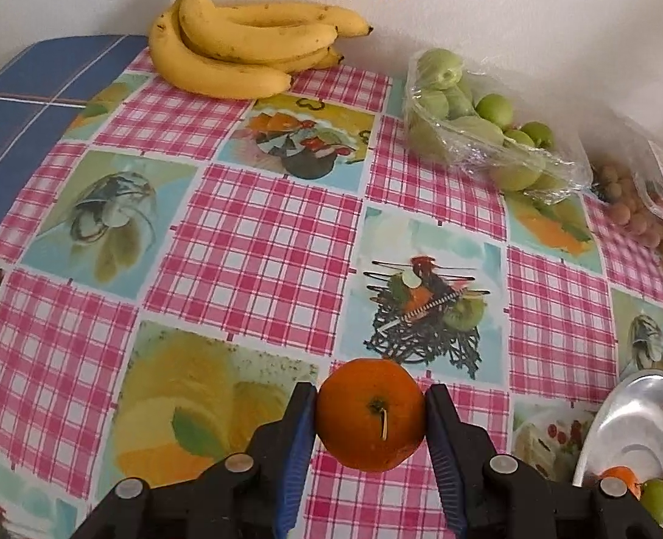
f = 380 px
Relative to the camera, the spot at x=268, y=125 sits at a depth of 0.311 m.
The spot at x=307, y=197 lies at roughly 0.275 m from the camera.
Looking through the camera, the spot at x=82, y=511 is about 0.145 m away.
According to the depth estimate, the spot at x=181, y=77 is 0.304 m from the camera.
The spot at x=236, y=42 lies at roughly 0.286 m from the camera.
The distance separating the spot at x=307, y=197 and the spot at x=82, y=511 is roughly 0.262 m.
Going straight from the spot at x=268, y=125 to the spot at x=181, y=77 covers 0.107 m.
